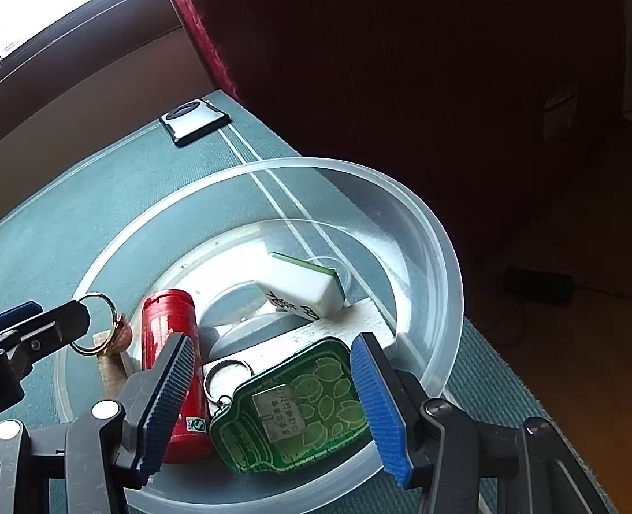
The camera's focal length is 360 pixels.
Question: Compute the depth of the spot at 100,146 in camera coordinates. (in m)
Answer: 0.632

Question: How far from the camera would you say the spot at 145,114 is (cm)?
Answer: 63.9

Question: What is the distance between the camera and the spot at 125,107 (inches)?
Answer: 24.1

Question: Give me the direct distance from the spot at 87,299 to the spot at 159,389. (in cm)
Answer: 15.7

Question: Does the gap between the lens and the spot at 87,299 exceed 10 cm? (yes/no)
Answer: Yes.

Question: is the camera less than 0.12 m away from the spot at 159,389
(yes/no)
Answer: Yes.

